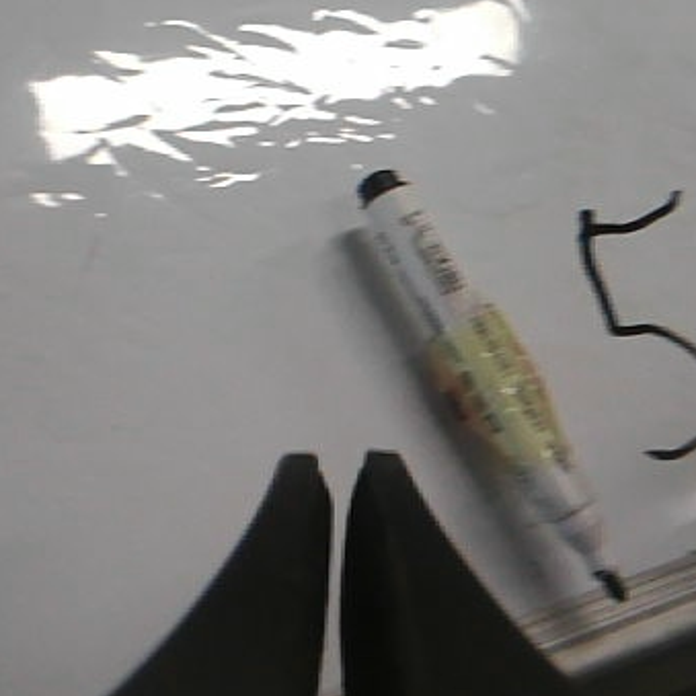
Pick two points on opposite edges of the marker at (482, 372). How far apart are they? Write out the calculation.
Physical size ≈ 13.7 cm
Edge pixels: (364, 181), (623, 600)
Size in pixels = √((623 - 364)² + (600 - 181)²) = 493 px
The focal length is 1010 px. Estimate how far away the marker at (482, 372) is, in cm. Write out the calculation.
Distance from the camera = focal length · physical size / size in pixels = 1010 · 13.7 / 493 = 28.1 cm
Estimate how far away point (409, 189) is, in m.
0.288
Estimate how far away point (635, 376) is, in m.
0.309
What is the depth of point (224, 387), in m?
0.278
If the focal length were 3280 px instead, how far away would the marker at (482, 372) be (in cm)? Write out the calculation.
Distance from the camera = focal length · physical size / size in pixels = 3280 · 13.7 / 493 = 91.1 cm
